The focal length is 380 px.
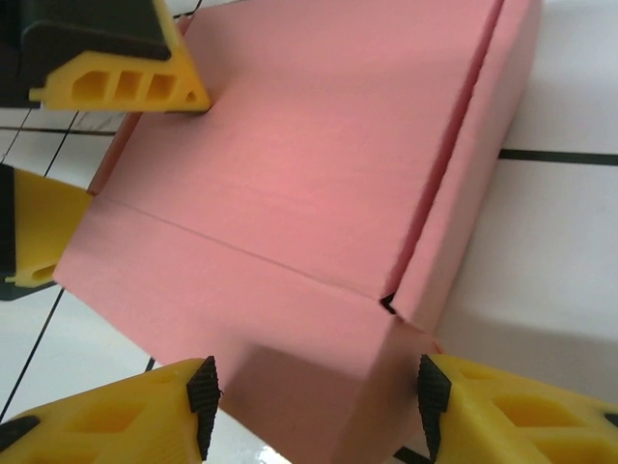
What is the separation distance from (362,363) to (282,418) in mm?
23

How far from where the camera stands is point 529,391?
0.070 meters

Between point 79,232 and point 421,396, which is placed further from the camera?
point 79,232

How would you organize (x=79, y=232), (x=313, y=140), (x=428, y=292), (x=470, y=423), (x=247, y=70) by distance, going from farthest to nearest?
(x=79, y=232), (x=247, y=70), (x=313, y=140), (x=428, y=292), (x=470, y=423)

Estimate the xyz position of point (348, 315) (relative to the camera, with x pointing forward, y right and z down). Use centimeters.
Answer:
(8.7, 0.9, 1.8)

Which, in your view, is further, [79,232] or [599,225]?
[79,232]

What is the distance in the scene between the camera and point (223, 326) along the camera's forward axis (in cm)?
10.4

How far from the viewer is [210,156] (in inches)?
5.33

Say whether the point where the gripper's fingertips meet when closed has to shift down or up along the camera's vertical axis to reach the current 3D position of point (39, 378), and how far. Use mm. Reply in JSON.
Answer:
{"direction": "down", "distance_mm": 45}

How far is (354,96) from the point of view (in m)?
0.110

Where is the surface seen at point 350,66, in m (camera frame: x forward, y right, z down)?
(0.115, 0.013, -0.052)

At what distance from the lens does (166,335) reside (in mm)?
114

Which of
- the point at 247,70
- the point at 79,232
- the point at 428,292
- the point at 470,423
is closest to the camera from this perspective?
the point at 470,423

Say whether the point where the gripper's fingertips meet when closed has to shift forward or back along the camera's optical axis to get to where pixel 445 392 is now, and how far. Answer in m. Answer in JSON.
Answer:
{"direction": "back", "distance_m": 0.017}

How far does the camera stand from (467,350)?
11.3 cm

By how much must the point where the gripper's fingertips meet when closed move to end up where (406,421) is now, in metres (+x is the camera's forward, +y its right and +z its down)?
(0.012, 0.025, 0.017)

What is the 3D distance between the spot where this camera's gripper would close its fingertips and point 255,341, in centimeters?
1.8

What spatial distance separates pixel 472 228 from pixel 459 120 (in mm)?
42

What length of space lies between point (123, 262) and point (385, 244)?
10.0cm

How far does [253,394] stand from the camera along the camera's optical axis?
92 mm

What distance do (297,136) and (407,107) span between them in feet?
0.110

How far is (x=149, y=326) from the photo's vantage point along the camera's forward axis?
0.119m

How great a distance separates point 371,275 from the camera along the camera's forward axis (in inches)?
3.45

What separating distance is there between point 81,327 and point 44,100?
5.87 inches

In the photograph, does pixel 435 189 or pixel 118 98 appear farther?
pixel 118 98

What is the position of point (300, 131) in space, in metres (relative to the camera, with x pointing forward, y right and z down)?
(0.116, -0.002, -0.032)

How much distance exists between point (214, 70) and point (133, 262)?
0.083m
